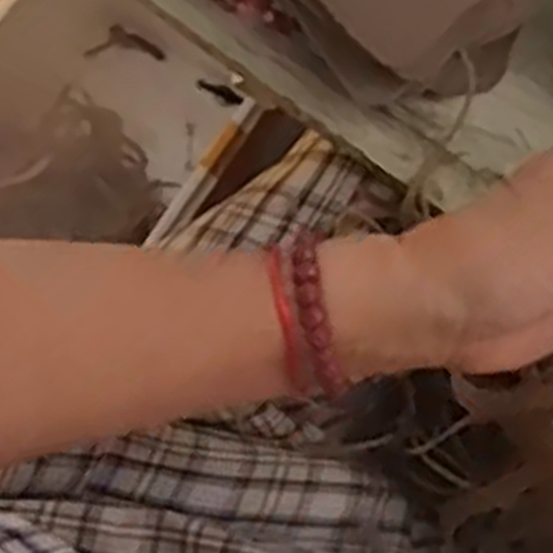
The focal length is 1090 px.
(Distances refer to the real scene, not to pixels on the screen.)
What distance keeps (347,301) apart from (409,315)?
2.2 centimetres

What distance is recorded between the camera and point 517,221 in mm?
363

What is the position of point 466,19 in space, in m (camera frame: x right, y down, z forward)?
(0.084, -0.114, 0.469)

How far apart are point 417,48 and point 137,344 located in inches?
7.24

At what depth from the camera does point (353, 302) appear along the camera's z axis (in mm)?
373

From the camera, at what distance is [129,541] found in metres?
0.447

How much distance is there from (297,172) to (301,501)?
15.9cm

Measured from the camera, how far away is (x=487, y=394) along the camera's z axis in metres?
0.492

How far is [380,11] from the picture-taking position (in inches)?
18.49

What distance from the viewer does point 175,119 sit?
43.30 inches

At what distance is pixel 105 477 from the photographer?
19.56 inches

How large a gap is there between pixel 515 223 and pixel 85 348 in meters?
0.152

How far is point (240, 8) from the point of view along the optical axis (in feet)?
1.795

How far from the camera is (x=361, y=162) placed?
0.533 metres

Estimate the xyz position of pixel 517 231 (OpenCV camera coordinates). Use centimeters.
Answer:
(8.1, -1.5, 36.0)

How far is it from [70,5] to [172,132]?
0.157 meters

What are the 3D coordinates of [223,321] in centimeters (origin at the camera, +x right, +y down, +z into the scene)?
(-1.7, 1.5, 37.5)

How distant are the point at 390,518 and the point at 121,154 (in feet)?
1.989
